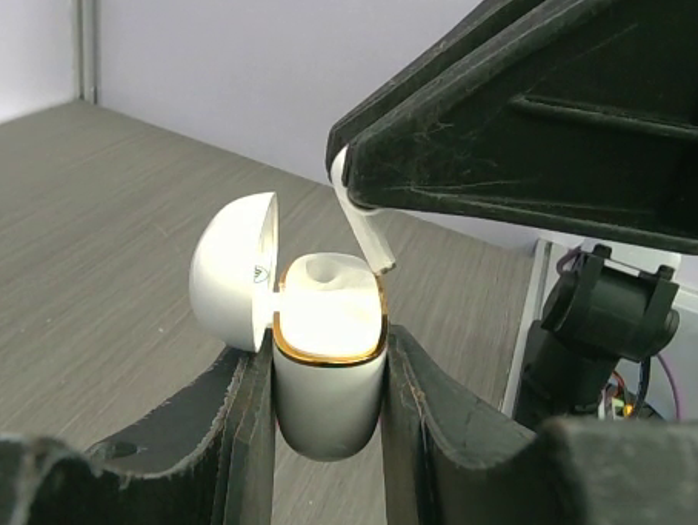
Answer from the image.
Input: whether point (262, 197) is farther from the viewer than point (348, 485)
Output: No.
Input: Would you say point (172, 131) or point (555, 110) is farther from the camera?
Output: Point (172, 131).
Input: At what distance from the camera does point (137, 350) appear (m)? Roughly is fine.
Output: 0.49 meters.
Input: From point (109, 357), how far is point (172, 131) (m)? Roughly is fine.
Output: 0.52 meters.
Input: what is distance of point (423, 471) to the camera
Give it in m. Roughly is fine.
Output: 0.06 meters.
Input: Range to point (109, 357) (m)? Roughly is fine.
Output: 0.47 meters.
